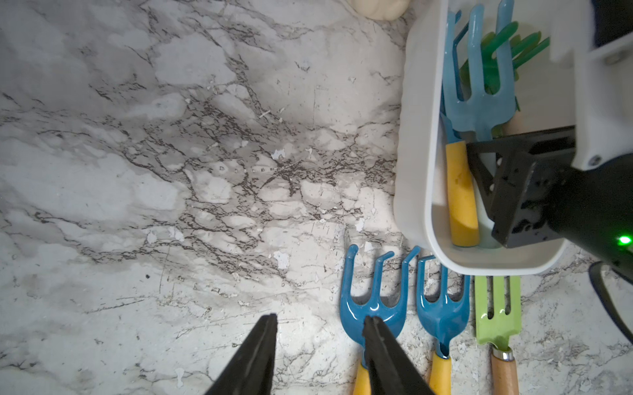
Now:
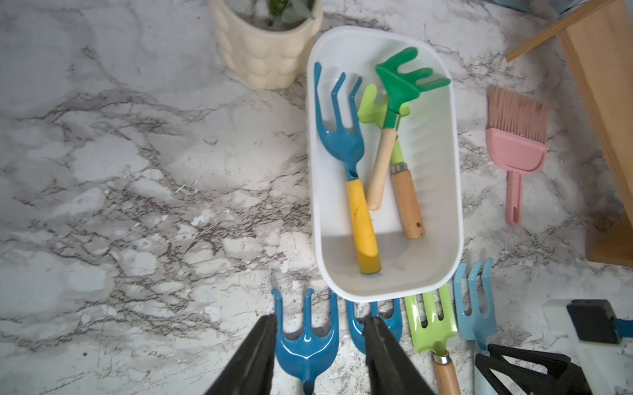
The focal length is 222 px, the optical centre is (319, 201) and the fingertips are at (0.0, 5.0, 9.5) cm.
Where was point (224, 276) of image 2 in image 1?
[297, 221]
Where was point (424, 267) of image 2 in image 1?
[517, 251]
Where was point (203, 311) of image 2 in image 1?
[272, 256]
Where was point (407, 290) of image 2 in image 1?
[503, 269]
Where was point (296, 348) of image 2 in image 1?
[360, 313]
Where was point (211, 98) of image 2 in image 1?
[310, 16]
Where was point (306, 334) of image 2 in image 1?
[374, 300]
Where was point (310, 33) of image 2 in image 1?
out of view
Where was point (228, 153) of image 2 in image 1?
[319, 85]
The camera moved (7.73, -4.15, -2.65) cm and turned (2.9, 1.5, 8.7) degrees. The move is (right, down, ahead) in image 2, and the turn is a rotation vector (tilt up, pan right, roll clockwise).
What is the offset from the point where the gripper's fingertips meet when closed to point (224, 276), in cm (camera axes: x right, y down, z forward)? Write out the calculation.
In image 1: (297, 221)
Lens distortion: small
Corrected for the turn = (297, 221) rotated by (-2.9, -1.5, -8.7) degrees = (295, 236)
Disparity in x = 295 - 224 = 71 px
Pixels from centre = 295 - 319 = -24 px
Depth = (focal length * move right - pixels from centre * move ahead) / disparity = (222 * 7.73 - (-24) * (-2.65)) / 71 = (1716.06 - 63.6) / 71 = 1652.46 / 71 = 23.3 cm
Right of the camera: about -10.0 cm
Down from the camera: about 7.4 cm
From the fingertips = (right, down, depth) - fingertips = (-10.0, 7.4, 23.3) - (0.0, 5.0, 9.5) = (-10.0, 2.4, 13.8) cm
Between the fingers? no
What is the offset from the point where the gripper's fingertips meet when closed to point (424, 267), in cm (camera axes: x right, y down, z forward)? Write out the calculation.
In image 1: (517, 251)
Lens distortion: small
Corrected for the turn = (517, 251) rotated by (-2.9, -1.5, -8.7) degrees = (515, 232)
Disparity in x = 515 - 424 = 91 px
Pixels from centre = 515 - 319 = 196 px
Depth = (focal length * move right - pixels from centre * move ahead) / disparity = (222 * 7.73 - 196 * (-2.65)) / 91 = (1716.06 - (-519.4)) / 91 = 2235.46 / 91 = 24.6 cm
Right of the camera: about 11.6 cm
Down from the camera: about 6.8 cm
From the fingertips = (right, down, depth) - fingertips = (11.6, 6.8, 24.6) - (0.0, 5.0, 9.5) = (11.6, 1.8, 15.1) cm
Between the fingers? no
